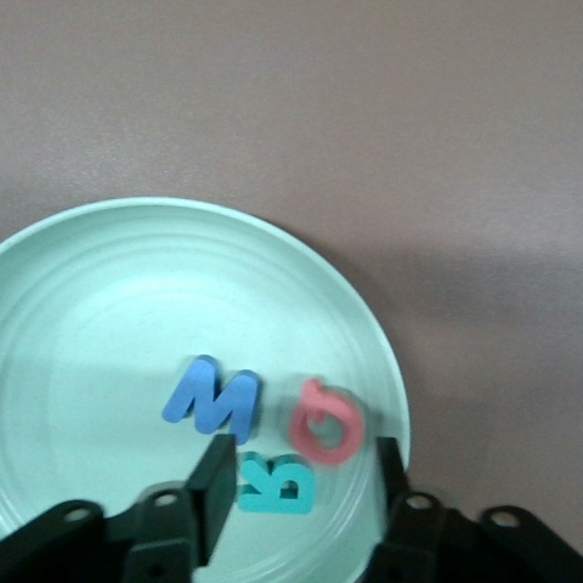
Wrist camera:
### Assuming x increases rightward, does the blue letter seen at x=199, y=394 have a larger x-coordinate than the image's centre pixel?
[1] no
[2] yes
[1]

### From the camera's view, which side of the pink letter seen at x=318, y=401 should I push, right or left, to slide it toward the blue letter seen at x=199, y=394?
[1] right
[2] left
[1]

